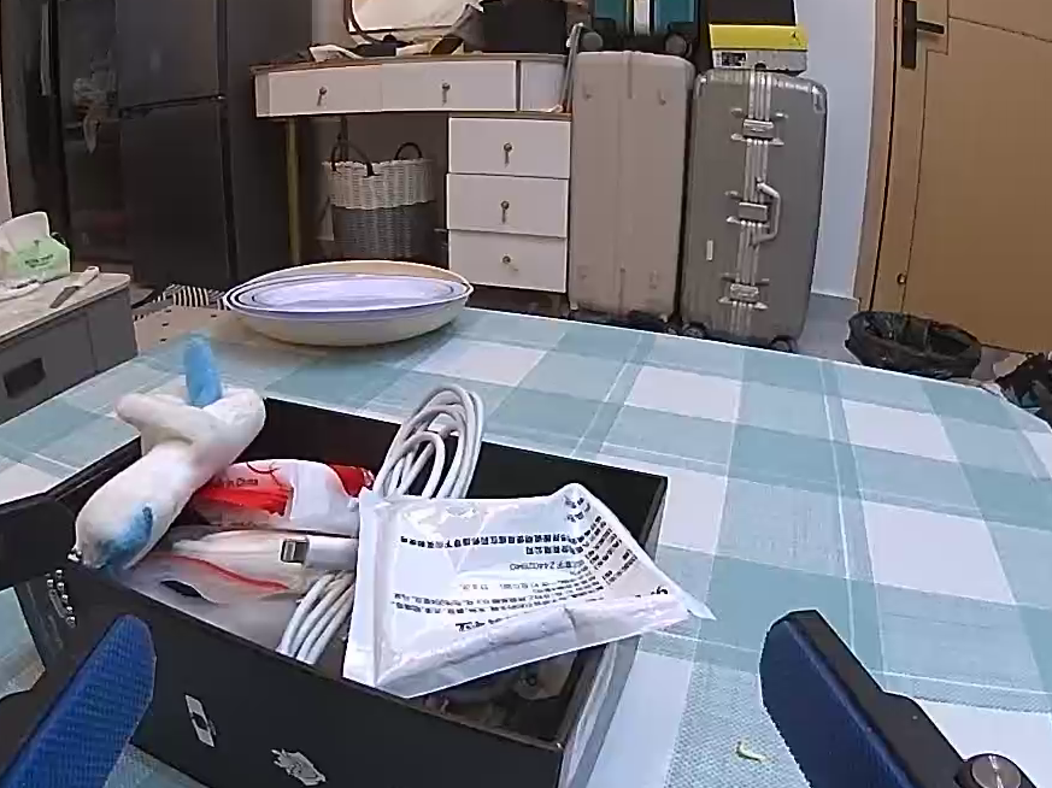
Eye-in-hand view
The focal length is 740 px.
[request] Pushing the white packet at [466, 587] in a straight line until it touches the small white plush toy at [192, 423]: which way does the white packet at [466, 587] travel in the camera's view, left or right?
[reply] left
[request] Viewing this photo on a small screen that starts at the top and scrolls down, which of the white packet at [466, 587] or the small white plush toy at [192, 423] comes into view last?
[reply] the white packet
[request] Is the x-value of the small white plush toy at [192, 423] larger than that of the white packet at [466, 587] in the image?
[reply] no
